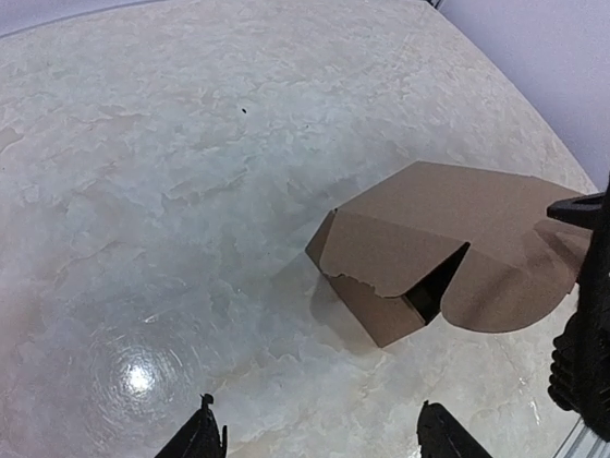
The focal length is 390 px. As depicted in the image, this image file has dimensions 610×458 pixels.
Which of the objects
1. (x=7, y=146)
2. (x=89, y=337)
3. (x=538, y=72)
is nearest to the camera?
(x=89, y=337)

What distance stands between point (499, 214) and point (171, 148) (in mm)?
270

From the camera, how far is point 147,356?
0.237 meters

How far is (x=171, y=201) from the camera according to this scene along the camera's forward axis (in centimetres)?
30.1

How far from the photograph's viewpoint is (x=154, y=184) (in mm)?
304

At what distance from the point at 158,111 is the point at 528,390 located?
0.447m

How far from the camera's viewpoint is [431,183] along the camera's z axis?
10.44 inches

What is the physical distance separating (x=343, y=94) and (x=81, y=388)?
1.297 ft

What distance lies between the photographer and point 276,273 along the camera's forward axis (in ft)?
0.973

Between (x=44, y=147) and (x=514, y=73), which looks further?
(x=514, y=73)

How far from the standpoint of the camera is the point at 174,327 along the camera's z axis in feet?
0.829

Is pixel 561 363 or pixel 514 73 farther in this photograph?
pixel 514 73

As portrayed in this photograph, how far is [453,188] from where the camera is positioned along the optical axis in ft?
0.824

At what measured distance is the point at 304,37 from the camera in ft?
1.558

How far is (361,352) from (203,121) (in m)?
0.252

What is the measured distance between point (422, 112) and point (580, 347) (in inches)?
17.41

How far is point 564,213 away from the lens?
165 millimetres

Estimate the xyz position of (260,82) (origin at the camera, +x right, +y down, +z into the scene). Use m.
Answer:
(-0.049, -0.161, 0.403)

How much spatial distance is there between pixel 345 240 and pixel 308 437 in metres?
0.138

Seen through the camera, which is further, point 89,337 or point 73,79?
point 73,79

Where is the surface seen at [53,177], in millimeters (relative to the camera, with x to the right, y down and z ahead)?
(-214, -44, 278)

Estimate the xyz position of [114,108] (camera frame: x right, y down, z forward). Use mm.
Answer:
(-184, -117, 330)

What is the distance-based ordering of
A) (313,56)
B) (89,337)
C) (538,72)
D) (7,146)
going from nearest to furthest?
(89,337), (7,146), (313,56), (538,72)
